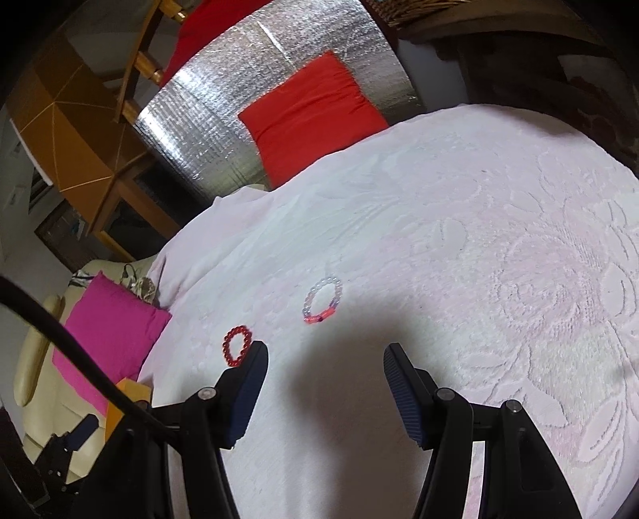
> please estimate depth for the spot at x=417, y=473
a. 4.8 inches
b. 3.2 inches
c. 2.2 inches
a. 4.8 inches
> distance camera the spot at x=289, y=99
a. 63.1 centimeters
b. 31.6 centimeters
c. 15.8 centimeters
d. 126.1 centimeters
a. 63.1 centimeters
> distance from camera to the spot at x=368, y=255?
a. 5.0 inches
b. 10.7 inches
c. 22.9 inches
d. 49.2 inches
b. 10.7 inches
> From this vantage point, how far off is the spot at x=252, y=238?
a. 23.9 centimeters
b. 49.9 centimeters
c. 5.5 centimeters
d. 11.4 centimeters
b. 49.9 centimeters
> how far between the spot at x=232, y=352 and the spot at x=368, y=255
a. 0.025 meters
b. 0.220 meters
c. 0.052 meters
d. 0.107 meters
b. 0.220 meters
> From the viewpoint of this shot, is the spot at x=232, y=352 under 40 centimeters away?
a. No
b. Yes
b. Yes
